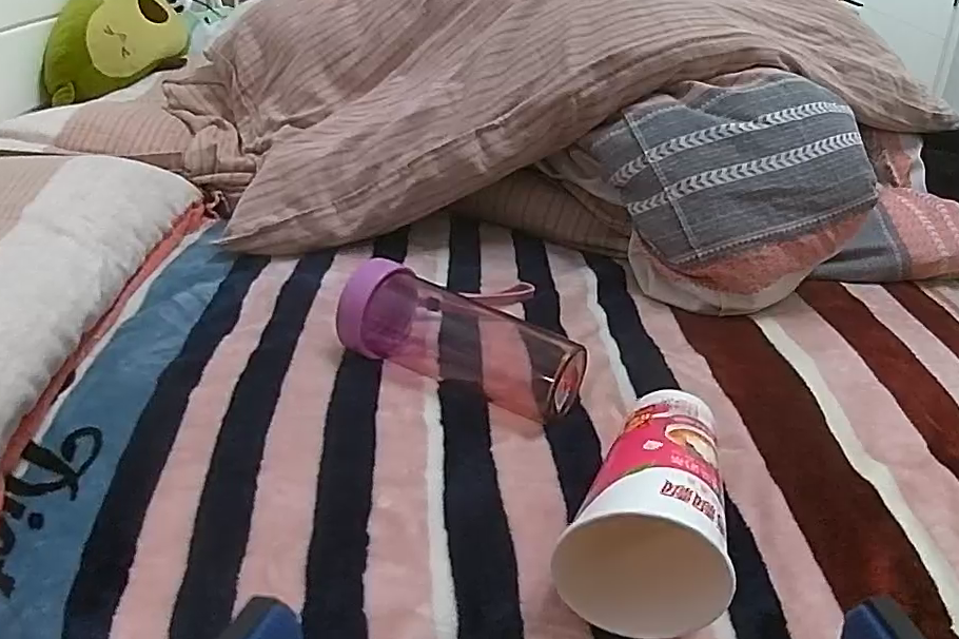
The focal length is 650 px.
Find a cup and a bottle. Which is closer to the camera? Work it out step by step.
Cup: pixel (641, 563), depth ≈ 27.9 cm
Bottle: pixel (390, 315), depth ≈ 43.0 cm
Depths: 27.9 < 43.0
Closer: cup
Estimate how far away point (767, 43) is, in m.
0.58
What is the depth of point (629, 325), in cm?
54.2
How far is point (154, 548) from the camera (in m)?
0.28
